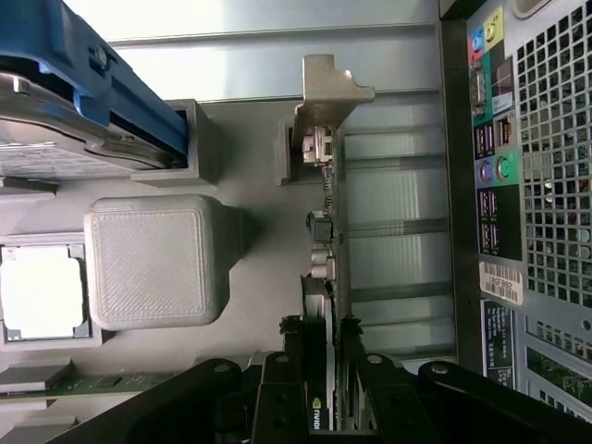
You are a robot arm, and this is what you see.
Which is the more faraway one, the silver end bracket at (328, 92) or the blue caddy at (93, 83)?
The silver end bracket
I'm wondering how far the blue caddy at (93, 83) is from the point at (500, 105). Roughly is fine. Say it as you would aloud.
Eighteen centimetres
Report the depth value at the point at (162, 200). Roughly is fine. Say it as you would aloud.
Seven centimetres
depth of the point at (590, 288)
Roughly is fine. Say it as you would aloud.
Thirteen centimetres
